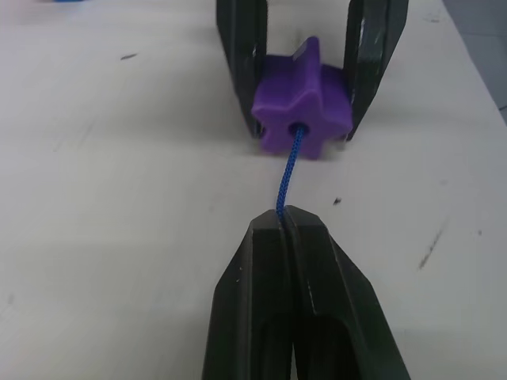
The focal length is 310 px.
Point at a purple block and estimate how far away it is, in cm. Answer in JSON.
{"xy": [299, 90], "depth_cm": 9.5}
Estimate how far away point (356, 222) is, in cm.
10.2
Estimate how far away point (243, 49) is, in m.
0.101
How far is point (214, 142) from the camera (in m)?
0.121
